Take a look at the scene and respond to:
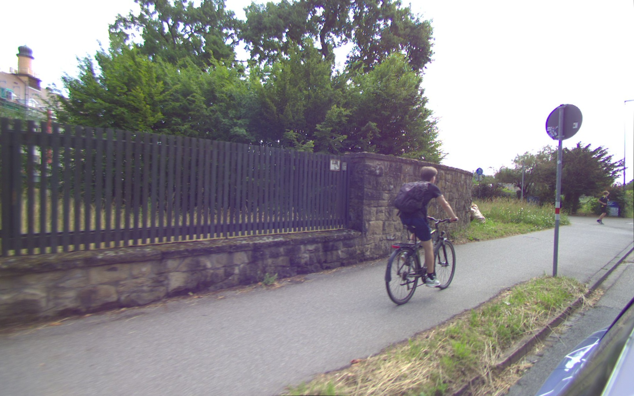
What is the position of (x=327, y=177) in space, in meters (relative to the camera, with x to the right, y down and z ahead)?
(0.26, -0.30, 5.83)

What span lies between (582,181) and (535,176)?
10.0 feet

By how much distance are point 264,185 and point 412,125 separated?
45.0 feet

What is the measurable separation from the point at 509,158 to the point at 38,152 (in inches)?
1201

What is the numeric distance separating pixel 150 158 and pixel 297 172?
225cm

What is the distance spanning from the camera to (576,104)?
5.47 m

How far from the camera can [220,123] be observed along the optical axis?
16.3m

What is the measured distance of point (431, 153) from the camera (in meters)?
17.5

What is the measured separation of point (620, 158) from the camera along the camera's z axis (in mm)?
22445

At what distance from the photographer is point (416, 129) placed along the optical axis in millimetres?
17473

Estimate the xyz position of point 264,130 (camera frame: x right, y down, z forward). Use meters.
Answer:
(-2.35, -3.00, 15.96)

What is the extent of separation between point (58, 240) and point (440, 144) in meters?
18.9

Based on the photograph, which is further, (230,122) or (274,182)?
(230,122)

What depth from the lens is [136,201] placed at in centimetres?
387

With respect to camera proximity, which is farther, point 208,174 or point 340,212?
point 340,212

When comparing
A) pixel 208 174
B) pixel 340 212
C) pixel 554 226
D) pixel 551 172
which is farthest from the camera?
pixel 551 172

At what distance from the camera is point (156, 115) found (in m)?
14.7

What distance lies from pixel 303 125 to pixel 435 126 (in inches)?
278

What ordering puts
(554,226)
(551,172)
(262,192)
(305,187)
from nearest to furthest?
(262,192)
(305,187)
(554,226)
(551,172)

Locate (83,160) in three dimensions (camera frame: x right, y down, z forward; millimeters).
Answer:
(-2460, -344, 3516)

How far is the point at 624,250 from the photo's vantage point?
28.5 feet

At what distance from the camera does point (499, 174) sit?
25576 mm
